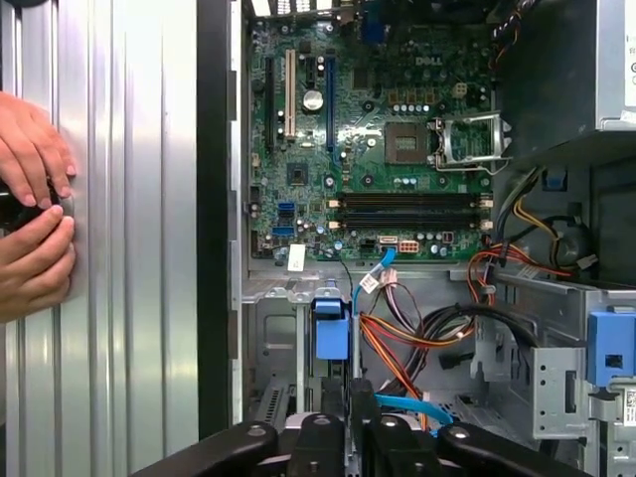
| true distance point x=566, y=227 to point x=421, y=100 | 7.8 inches |
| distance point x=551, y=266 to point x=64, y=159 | 19.7 inches |
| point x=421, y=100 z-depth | 15.5 inches |
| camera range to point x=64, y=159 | 15.9 inches |
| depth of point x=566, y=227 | 15.9 inches |
